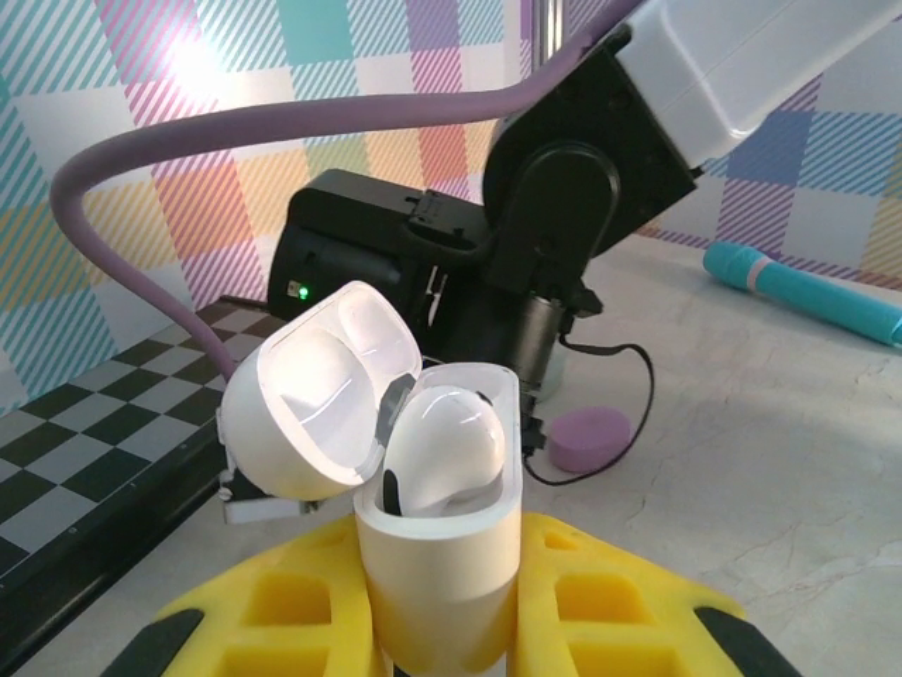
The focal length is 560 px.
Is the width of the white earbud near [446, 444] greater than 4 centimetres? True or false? False.
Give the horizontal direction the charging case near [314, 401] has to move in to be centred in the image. Right.
